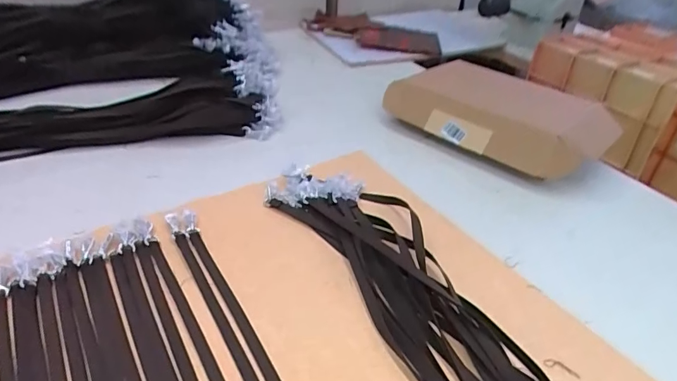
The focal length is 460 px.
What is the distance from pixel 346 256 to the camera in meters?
0.709

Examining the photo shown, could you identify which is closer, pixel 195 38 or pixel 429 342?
pixel 429 342

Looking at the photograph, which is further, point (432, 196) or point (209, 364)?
point (432, 196)

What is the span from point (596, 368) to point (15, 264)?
2.548 ft

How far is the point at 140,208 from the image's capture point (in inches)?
36.59

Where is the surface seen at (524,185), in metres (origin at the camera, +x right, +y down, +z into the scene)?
(0.369, -0.009, 0.912)

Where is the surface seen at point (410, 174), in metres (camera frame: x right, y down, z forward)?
(0.163, -0.035, 1.036)

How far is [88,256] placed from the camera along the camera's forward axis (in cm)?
67.8

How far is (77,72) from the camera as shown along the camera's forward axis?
1195 mm

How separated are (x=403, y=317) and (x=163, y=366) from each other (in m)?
0.308

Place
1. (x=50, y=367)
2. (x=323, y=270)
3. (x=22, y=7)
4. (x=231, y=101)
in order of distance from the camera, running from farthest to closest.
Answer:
1. (x=22, y=7)
2. (x=231, y=101)
3. (x=323, y=270)
4. (x=50, y=367)

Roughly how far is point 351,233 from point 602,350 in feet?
1.199

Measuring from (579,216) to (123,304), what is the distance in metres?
0.791

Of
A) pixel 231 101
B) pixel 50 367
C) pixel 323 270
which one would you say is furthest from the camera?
pixel 231 101

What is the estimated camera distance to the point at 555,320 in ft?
2.015

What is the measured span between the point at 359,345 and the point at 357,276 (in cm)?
12.1

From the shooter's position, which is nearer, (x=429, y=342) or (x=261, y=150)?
(x=429, y=342)

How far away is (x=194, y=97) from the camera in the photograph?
958 mm

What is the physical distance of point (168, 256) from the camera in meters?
0.691

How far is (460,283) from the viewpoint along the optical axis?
70.7 cm

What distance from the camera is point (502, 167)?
0.918m

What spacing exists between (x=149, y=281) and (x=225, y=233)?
147 millimetres

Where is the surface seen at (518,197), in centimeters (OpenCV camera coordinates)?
(36.2, 1.3, 92.5)
